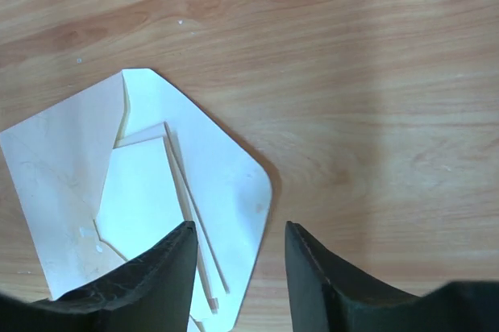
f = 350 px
**left/right distance from the fingertips to the whitish letter seen at (x=137, y=193)
(Unit: centimetres) Roughly is fine.**
Left: 5 cm

**Along the tool's pointing axis, how far past the tip is the whitish letter seen at (x=137, y=193) in centimetres? Roughly is fine.**
~4 cm

